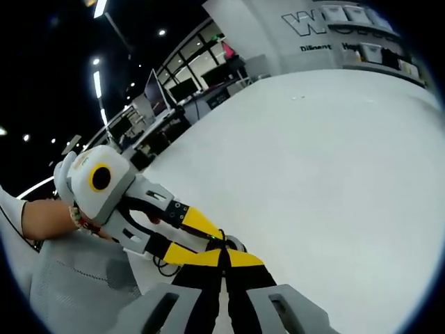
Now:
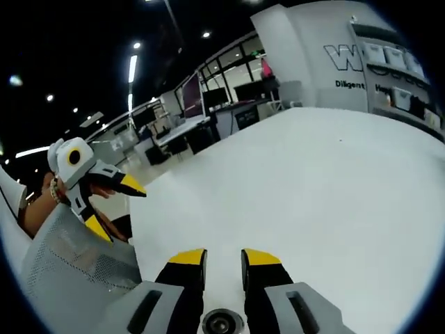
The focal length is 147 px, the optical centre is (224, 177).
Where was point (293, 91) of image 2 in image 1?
[259, 65]
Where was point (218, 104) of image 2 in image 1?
[189, 94]
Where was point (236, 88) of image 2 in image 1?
[203, 76]
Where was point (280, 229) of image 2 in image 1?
[244, 191]
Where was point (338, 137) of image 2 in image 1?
[302, 95]
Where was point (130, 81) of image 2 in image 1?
[98, 97]
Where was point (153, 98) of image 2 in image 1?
[125, 106]
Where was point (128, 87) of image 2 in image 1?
[98, 103]
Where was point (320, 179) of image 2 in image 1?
[283, 135]
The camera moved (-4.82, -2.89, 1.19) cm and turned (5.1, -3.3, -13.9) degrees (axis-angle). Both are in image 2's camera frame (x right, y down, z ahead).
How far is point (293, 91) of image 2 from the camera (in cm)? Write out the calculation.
Same point in image 1: (259, 65)
Lens distortion: too large to triangulate
Depth by eye: about 179.1 cm
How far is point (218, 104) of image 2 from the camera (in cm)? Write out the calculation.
Same point in image 1: (189, 94)
Lens distortion: too large to triangulate
Depth by eye: about 251.9 cm
